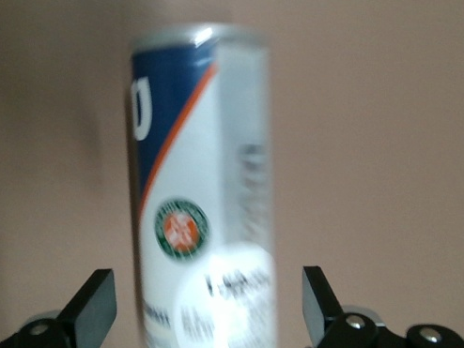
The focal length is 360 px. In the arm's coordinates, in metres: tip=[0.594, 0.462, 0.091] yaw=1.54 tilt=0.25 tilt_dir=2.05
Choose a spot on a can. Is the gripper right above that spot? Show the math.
Can: at (200, 74)
Where the gripper would land: (207, 280)
Error right in the picture ≈ -0.003 m
Error up in the picture ≈ 0.095 m
Picture right, in the arm's axes = (cos(yaw), sin(yaw)) = (cos(1.54), sin(1.54)) = (0.031, 1.000)
Picture up, in the arm's axes = (-sin(yaw), cos(yaw)) = (-1.000, 0.031)
Move = error right * picture right + error up * picture up = -0.003 * (0.031, 1.000) + 0.095 * (-1.000, 0.031) = (-0.095, 0.000) m
Target = tip + move = (0.594, 0.462) + (-0.095, 0.000) = (0.499, 0.462) m
Distance to move = sqrt((-0.095)^2 + 0.000^2) = 0.095 m
Lined up (within 0.02 m)? 0.095 >= 0.02, so no
